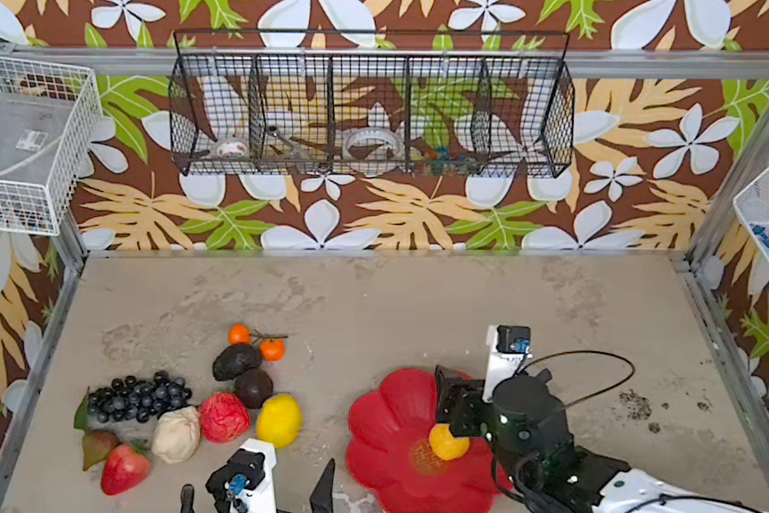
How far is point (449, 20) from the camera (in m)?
0.91
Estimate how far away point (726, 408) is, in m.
1.03
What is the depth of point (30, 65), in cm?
91.1
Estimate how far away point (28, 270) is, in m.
1.09
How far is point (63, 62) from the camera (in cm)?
91.1
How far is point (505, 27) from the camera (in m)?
0.92
